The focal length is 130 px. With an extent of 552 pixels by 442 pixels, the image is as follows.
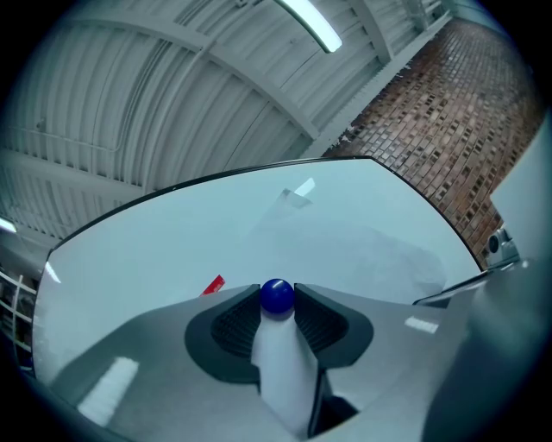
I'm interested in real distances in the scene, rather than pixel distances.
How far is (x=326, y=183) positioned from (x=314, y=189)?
0.039 meters

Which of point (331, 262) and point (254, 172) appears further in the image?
point (254, 172)

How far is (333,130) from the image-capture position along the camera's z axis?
3.836ft

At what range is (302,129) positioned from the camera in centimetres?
135.1

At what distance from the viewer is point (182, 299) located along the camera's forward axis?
0.351ft

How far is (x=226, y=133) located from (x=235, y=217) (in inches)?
53.30

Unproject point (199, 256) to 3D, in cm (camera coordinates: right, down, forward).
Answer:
(-9.2, 4.4, 14.1)

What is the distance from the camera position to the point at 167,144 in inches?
36.47

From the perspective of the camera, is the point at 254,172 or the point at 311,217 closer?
the point at 311,217

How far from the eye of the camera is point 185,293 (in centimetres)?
11.1

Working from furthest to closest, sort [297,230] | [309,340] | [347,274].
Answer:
[297,230], [347,274], [309,340]

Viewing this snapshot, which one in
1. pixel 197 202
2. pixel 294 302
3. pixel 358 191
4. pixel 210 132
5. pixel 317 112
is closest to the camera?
pixel 294 302

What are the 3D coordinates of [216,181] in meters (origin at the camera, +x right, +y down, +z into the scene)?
(-0.120, -0.079, 0.245)

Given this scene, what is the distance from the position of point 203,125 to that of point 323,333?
1.505 m

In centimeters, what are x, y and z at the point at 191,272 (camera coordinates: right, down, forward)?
(-9.7, 5.9, 12.8)

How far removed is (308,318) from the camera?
3.11 inches

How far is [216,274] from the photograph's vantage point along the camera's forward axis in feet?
0.423

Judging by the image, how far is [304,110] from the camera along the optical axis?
1.199m

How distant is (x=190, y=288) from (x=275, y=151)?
162.5cm

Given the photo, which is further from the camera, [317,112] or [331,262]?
[317,112]

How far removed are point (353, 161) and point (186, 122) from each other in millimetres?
1378

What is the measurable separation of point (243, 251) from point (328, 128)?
164.1cm

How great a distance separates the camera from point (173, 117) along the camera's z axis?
31.15 inches
